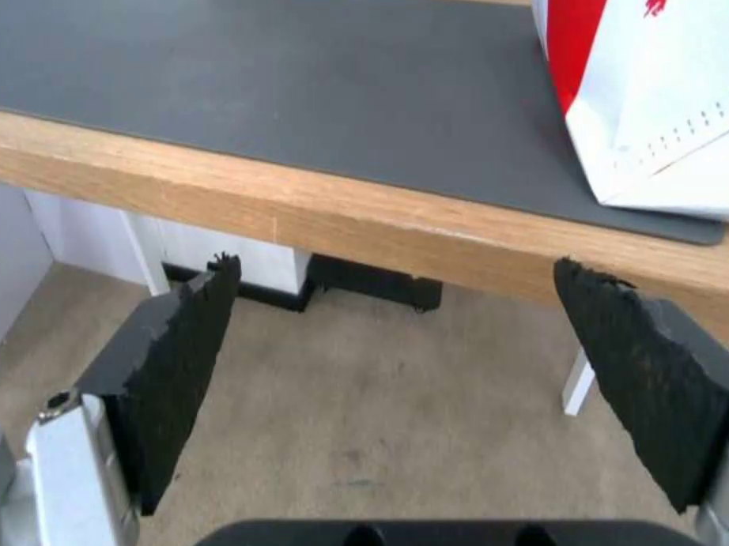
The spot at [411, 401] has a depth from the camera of 1086mm.
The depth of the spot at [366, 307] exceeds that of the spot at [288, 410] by 230mm.
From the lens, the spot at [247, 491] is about 928mm away.
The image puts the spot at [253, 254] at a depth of 1246mm.
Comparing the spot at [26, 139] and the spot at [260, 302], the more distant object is the spot at [260, 302].
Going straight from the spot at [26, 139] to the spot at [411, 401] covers 967mm.
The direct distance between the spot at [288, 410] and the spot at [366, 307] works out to 370mm.
